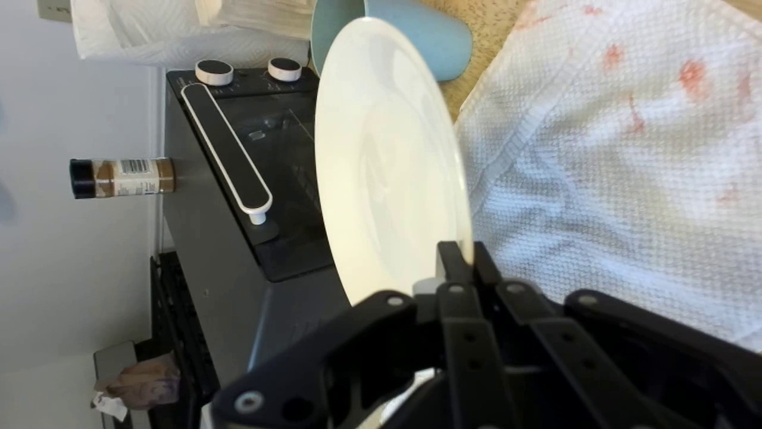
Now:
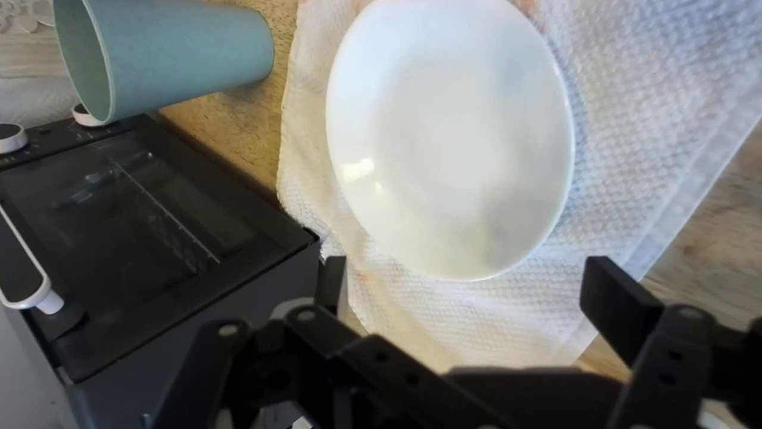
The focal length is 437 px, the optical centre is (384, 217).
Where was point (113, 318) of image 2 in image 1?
[298, 242]
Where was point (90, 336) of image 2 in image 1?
[281, 251]
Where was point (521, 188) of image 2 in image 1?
[682, 241]
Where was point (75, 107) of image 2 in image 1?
[272, 60]
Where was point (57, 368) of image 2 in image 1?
[259, 266]
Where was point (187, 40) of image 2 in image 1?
[418, 38]
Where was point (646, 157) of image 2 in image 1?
out of view
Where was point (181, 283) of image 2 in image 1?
hidden
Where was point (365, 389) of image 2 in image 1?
on the gripper
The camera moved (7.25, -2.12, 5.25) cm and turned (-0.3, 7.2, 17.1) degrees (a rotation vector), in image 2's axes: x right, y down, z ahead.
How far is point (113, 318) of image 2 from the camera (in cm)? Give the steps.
In image 1: (298, 242)
Lens distortion: small
With the camera's turn undone = (298, 242) rotated by (0.3, -7.2, -17.1) degrees = (251, 274)
Disparity in x = 251 − 113 = 138 px
Pixels from centre = 251 − 384 = -133 px
Depth = (focal length × move right − pixels from centre × move ahead) ÷ disparity = (437 × 7.25 − (-133) × 5.25) ÷ 138 = (3168.25 − (-698.25)) ÷ 138 = 3866.5 ÷ 138 = 28.0 cm
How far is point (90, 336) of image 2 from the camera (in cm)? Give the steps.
In image 1: (281, 251)
Lens distortion: small
With the camera's turn undone = (281, 251) rotated by (0.3, -7.2, -17.1) degrees = (237, 288)
Disparity in x = 237 − 90 = 147 px
Pixels from centre = 237 − 384 = -147 px
Depth = (focal length × move right − pixels from centre × move ahead) ÷ disparity = (437 × 7.25 − (-147) × 5.25) ÷ 147 = (3168.25 − (-771.75)) ÷ 147 = 3940 ÷ 147 = 26.8 cm
